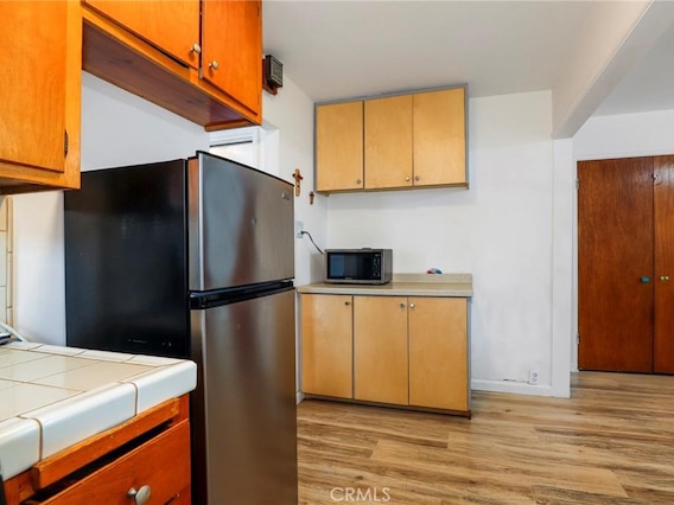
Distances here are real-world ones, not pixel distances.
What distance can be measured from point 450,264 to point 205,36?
94.8 inches

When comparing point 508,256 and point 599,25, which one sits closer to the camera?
point 599,25

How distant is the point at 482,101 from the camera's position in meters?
2.98

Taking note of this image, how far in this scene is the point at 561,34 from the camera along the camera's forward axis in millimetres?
2090

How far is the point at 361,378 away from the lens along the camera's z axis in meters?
2.66

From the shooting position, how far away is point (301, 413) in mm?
2618

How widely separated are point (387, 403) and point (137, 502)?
2.11 m

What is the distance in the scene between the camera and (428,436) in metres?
2.24

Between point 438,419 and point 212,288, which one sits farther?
point 438,419

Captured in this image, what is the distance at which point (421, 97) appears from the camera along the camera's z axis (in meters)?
2.78

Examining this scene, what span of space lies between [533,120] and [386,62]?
1311mm

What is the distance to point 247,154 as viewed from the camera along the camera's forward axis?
8.82ft

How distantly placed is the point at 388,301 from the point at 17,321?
1.95 m

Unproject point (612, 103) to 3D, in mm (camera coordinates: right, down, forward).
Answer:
(2314, -1247, 3048)

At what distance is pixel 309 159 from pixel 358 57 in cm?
87

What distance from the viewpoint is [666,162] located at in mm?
3249

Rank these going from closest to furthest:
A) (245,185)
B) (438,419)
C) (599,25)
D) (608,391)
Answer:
(245,185), (599,25), (438,419), (608,391)

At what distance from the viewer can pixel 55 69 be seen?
864 mm

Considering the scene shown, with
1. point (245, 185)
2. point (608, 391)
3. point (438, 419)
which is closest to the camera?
point (245, 185)

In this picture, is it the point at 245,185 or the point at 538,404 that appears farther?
the point at 538,404

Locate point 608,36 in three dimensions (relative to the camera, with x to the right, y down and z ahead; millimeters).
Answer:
(1193, -952, 1600)

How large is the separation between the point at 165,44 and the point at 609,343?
13.4ft

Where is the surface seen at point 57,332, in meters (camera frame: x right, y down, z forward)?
(-0.89, 0.26, 1.23)
